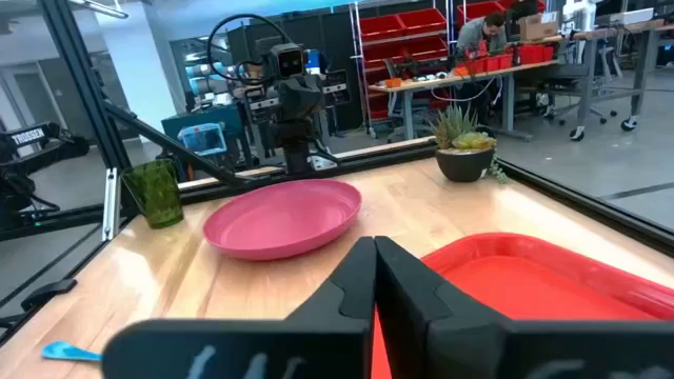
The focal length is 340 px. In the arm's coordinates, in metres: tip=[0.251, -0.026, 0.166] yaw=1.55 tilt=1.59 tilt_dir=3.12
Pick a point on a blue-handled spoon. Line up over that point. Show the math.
Blue-handled spoon: pixel (59, 351)
Going straight down, the gripper lands: below the image
Gap right in the image ≈ -0.333 m
Gap up in the image ≈ 0.175 m
Image right, in the arm's axes = (cos(yaw), sin(yaw)) = (cos(1.55), sin(1.55)) = (0.021, 1.000)
Image up, in the arm's axes = (-sin(yaw), cos(yaw)) = (-1.000, 0.021)
Move = gap right · image right + gap up · image up = -0.333 · (0.021, 1.000) + 0.175 · (-1.000, 0.021) = (-0.182, -0.329) m
Target = tip + move = (0.251, -0.026) + (-0.182, -0.329) = (0.069, -0.355) m
Length of the move = √((-0.182)² + (-0.329)²) = 0.376 m
Lined up already (within 0.02 m)? 0.376 ≥ 0.02, so no
